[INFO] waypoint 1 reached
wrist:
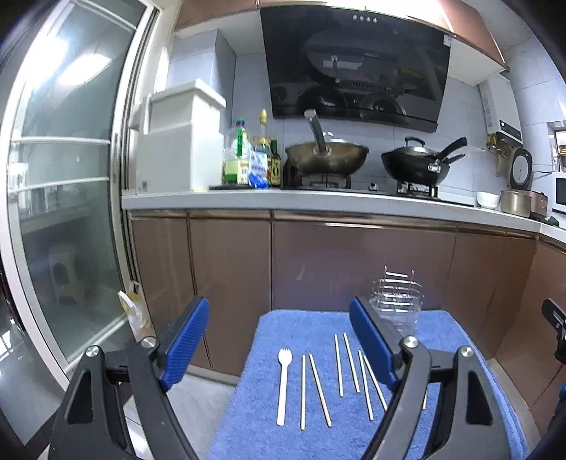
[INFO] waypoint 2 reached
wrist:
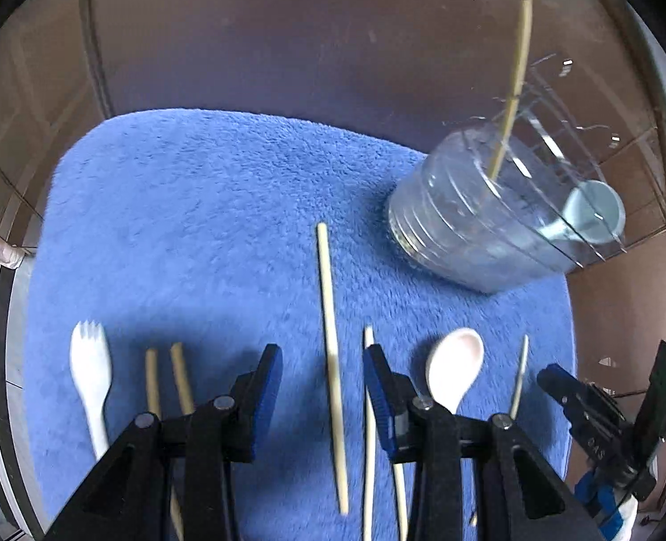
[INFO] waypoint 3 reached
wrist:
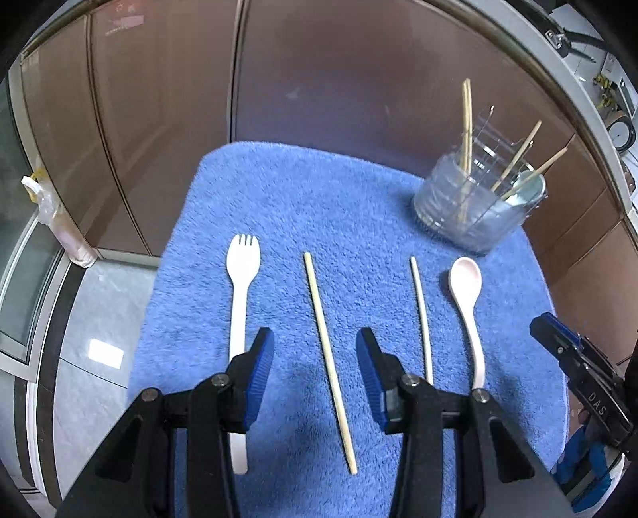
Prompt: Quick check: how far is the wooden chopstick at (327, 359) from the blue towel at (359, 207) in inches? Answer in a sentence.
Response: Taking depth into account, the wooden chopstick at (327, 359) and the blue towel at (359, 207) are 7.0 inches apart.

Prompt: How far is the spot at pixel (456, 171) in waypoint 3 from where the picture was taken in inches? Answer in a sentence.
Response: The distance from the camera to the spot at pixel (456, 171) in waypoint 3 is 8.5 inches.

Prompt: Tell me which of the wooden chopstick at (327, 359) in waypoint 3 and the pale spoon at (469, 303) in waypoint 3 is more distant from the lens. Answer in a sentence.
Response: Of the wooden chopstick at (327, 359) in waypoint 3 and the pale spoon at (469, 303) in waypoint 3, the more distant from the viewpoint is the pale spoon.

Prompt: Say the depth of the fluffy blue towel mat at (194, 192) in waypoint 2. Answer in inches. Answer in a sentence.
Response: Along the camera's viewing axis, the fluffy blue towel mat at (194, 192) in waypoint 2 is 6.3 inches out.

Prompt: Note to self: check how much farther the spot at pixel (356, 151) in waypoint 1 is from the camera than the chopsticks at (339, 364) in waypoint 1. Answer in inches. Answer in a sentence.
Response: The front-to-back separation from the chopsticks at (339, 364) in waypoint 1 back to the spot at pixel (356, 151) in waypoint 1 is 10.9 inches.

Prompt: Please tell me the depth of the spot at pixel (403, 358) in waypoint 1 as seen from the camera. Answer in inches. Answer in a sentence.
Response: The z-distance from the camera to the spot at pixel (403, 358) in waypoint 1 is 2.6 inches.

